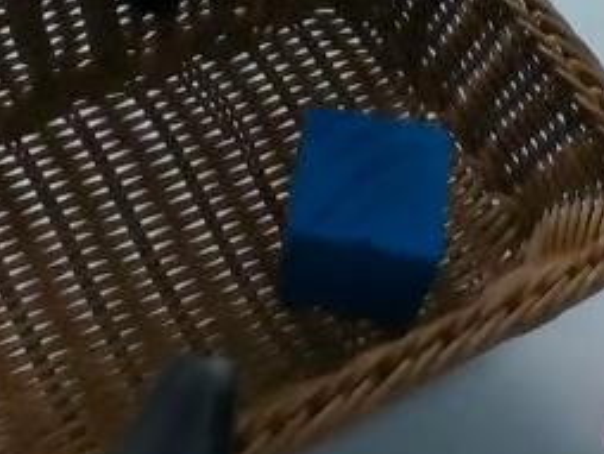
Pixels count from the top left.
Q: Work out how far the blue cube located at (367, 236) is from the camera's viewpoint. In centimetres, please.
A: 45.0 cm
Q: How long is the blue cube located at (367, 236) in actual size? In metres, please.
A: 0.071 m
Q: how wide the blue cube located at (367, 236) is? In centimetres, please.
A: 4.9 cm
